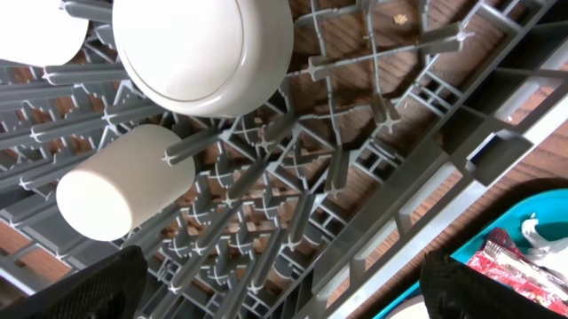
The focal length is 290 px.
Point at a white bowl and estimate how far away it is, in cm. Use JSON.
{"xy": [205, 53], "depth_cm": 16.7}
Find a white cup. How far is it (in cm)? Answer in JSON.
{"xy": [120, 181], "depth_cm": 19.7}
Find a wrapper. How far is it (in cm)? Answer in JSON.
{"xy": [510, 267], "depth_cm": 23.4}
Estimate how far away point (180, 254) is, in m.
0.313
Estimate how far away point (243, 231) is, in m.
0.303
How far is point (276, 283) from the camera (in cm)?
32.3
